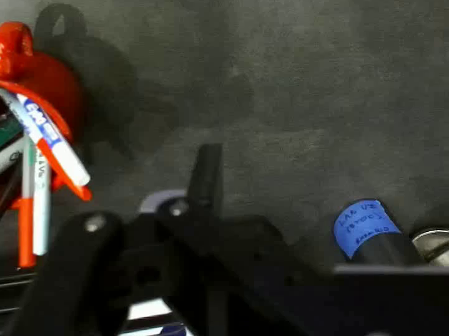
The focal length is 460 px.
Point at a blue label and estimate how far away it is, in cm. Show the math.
Pixel: (362, 221)
Edges: (335, 239), (386, 213)
Size in pixels = √((386 − 335)² + (239 − 213)²) = 57 px
Actual size ≈ 5.4 cm
Depth = focal length × actual size / size in pixels = 460 × 5.4 / 57 = 43.6 cm
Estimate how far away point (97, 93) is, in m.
0.358
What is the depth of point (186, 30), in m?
0.350
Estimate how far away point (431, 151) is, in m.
0.440
